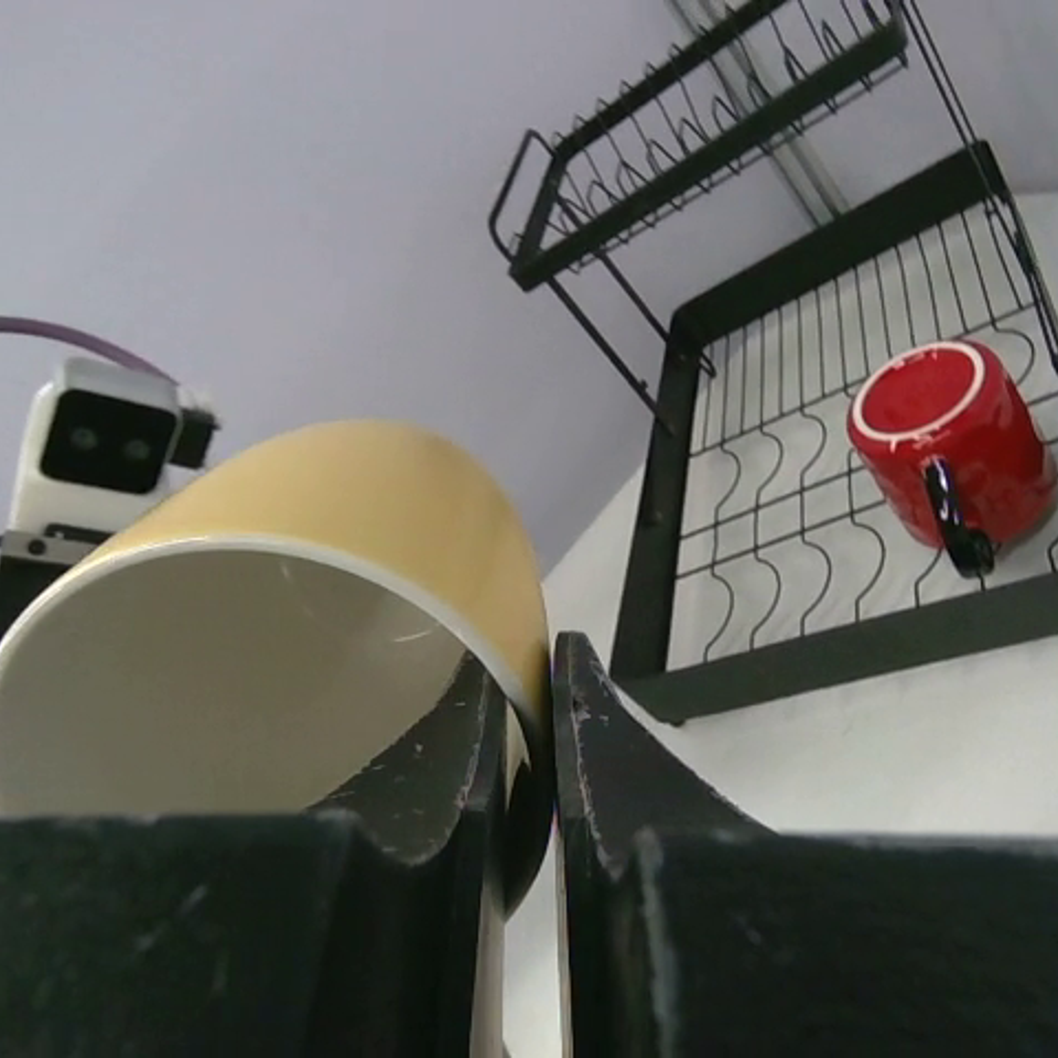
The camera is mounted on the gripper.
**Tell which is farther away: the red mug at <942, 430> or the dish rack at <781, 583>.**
The dish rack, it's more distant.

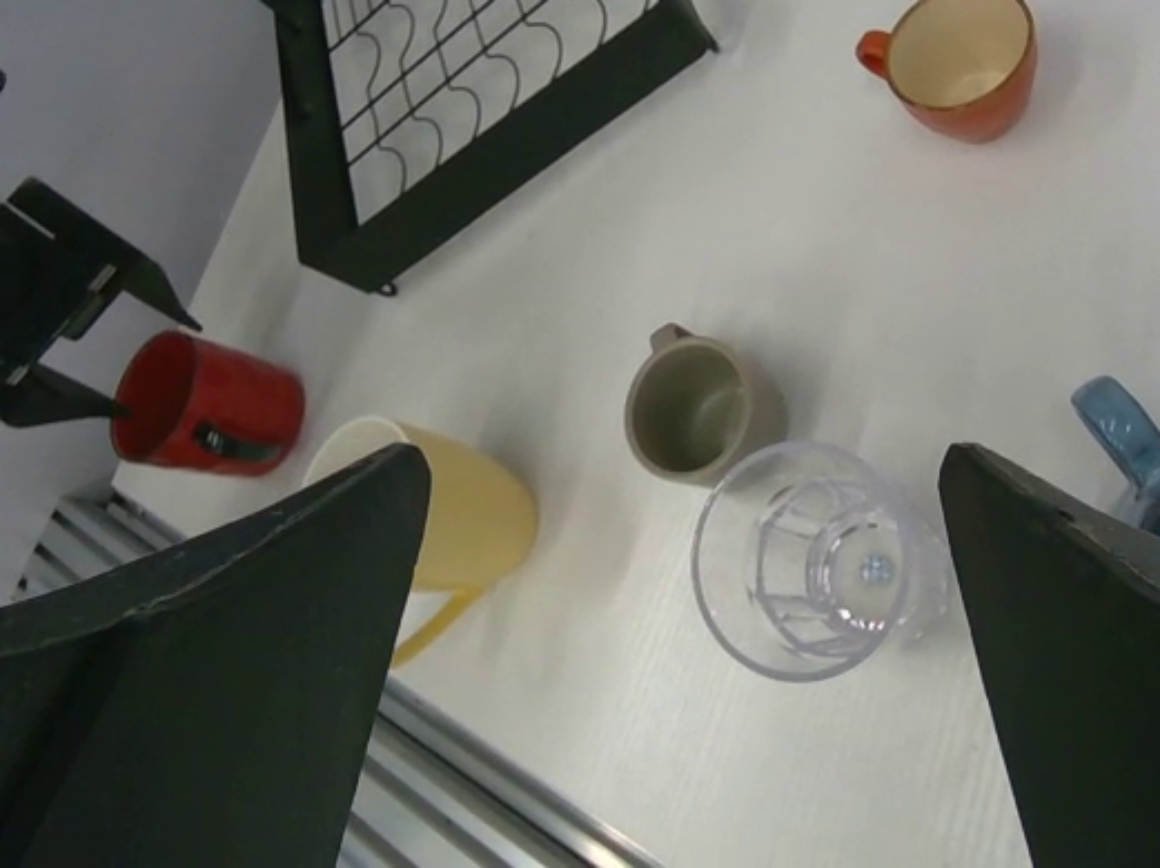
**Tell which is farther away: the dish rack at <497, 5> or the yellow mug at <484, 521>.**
The dish rack, it's more distant.

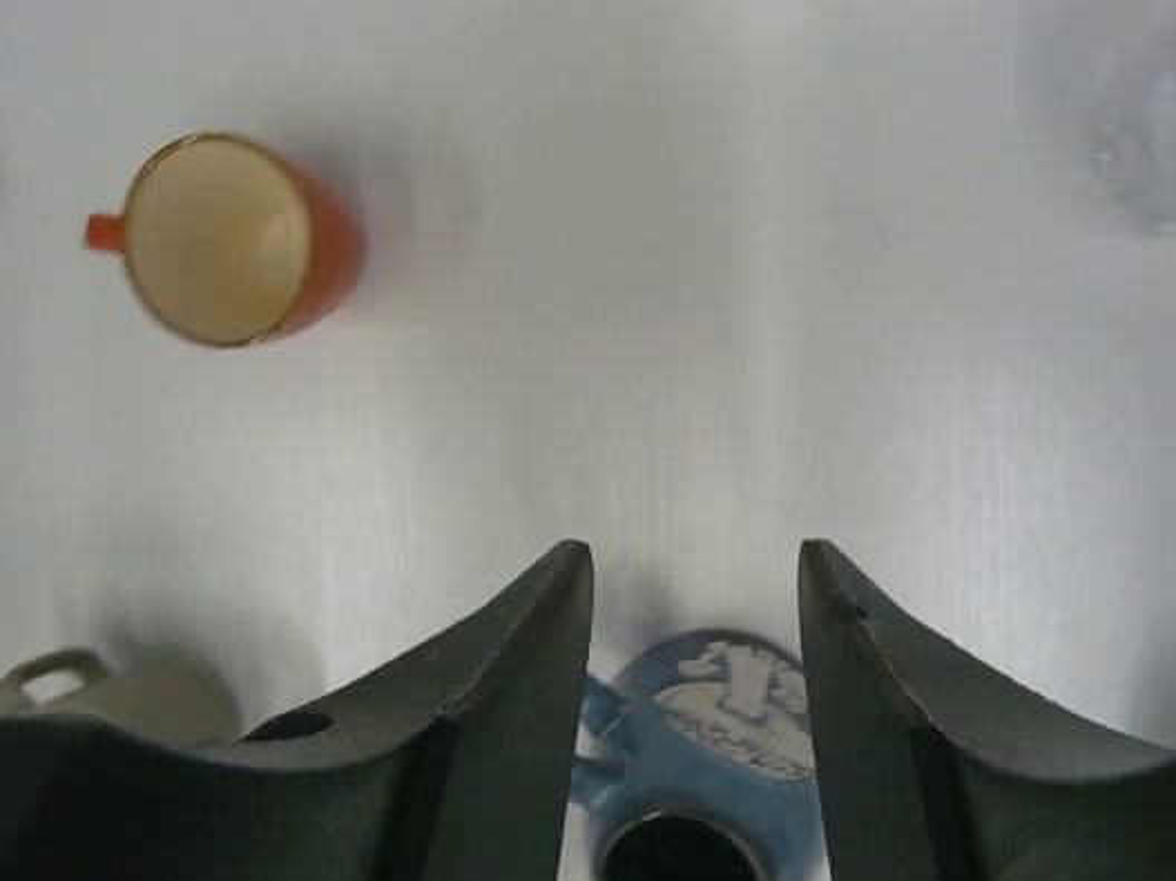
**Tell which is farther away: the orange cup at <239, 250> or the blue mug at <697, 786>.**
The orange cup, it's more distant.

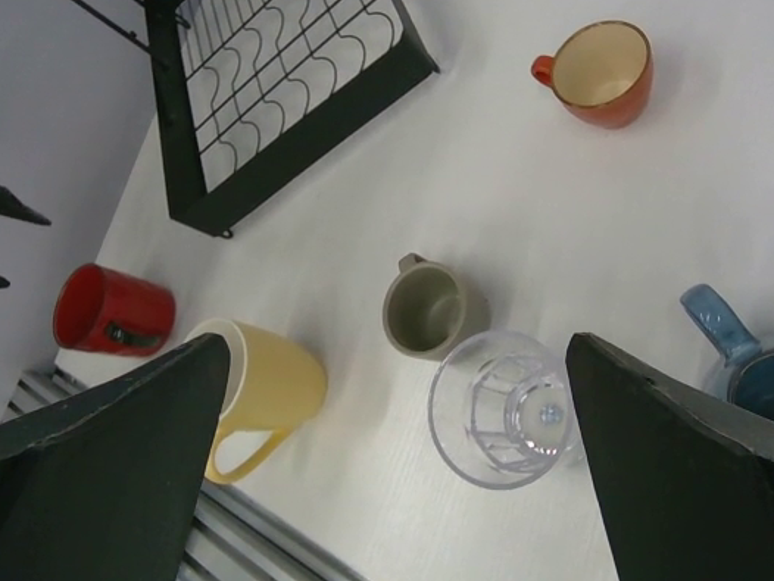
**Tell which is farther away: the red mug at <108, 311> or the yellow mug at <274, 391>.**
The red mug, it's more distant.

